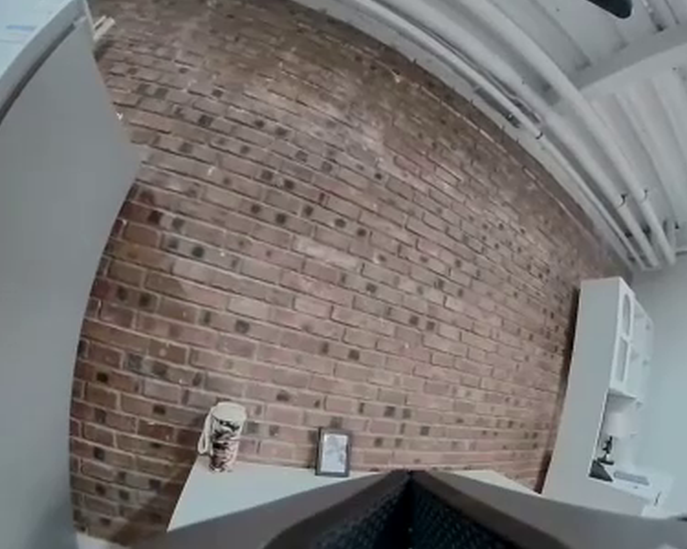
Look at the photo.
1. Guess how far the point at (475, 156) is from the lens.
Looks like 1212 millimetres.
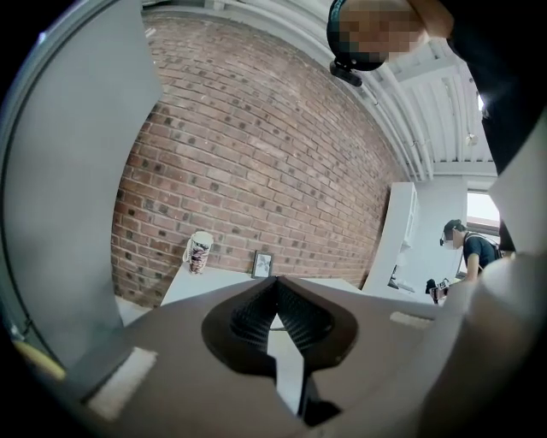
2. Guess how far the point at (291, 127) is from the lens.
Looks like 672 millimetres.
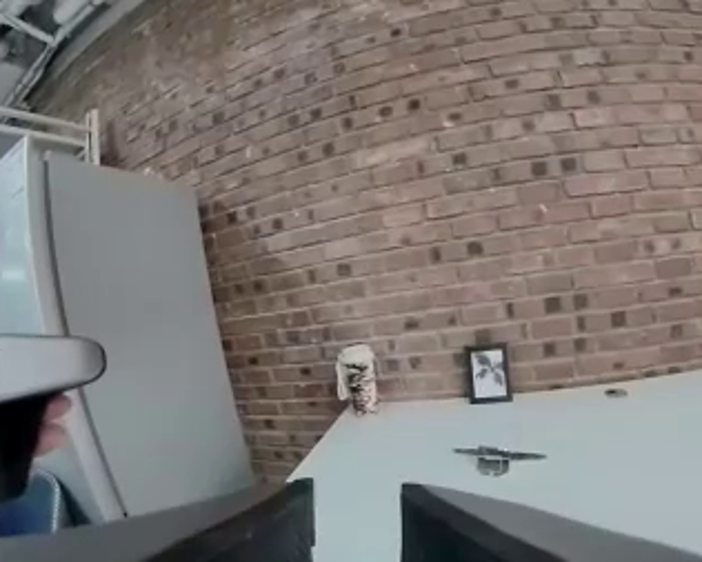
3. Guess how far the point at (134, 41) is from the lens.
Looks like 1141 millimetres.
